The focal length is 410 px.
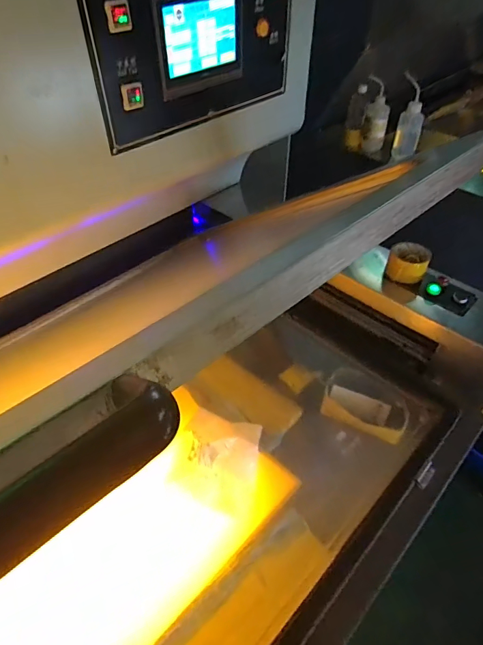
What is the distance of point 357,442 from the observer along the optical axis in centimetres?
90.4

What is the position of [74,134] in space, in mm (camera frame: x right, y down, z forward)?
(-308, -344, 755)

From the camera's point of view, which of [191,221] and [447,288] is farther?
[191,221]

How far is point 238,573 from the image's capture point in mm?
733

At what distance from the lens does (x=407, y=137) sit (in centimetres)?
121.8

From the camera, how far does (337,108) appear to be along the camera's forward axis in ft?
4.437

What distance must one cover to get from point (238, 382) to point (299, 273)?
2.345ft

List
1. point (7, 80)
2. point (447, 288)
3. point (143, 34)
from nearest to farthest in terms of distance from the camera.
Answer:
point (143, 34)
point (7, 80)
point (447, 288)

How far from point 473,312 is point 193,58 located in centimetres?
69.0

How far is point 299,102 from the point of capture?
0.903 m

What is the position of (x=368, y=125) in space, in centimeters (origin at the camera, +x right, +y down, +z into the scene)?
(39.7, -61.7, 128.8)

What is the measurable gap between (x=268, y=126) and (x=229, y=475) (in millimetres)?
769

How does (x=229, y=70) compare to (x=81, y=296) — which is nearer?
(x=229, y=70)

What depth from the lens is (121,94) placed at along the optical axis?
0.609 metres

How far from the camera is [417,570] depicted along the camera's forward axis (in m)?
1.521

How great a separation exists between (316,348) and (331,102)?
34.30 inches

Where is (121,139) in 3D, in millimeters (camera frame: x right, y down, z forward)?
(-188, -285, 641)

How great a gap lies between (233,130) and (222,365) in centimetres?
53.5

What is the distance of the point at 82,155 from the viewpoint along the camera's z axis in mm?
778

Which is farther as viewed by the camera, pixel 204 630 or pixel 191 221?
pixel 191 221

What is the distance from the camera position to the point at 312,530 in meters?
0.776

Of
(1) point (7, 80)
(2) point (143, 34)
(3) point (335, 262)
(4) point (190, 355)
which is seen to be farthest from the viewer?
(1) point (7, 80)

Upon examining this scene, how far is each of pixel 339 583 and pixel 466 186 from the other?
4.154 ft
